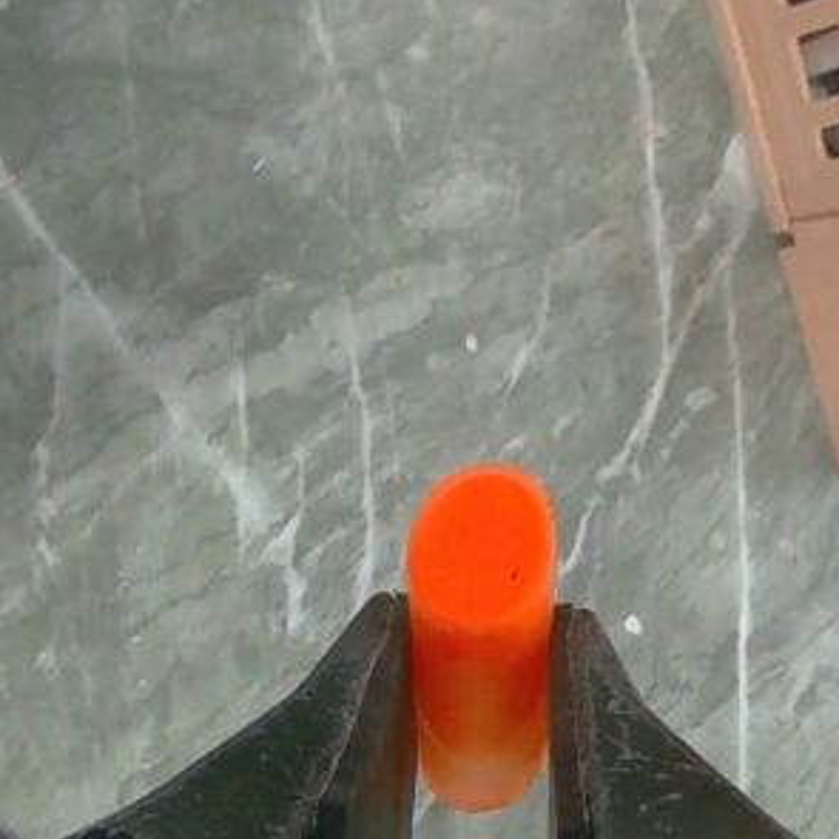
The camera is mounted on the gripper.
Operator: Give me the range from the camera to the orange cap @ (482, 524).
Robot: about 12.7 cm
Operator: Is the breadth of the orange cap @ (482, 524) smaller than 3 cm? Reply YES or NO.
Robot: YES
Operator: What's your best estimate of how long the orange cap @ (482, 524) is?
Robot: about 3.9 cm
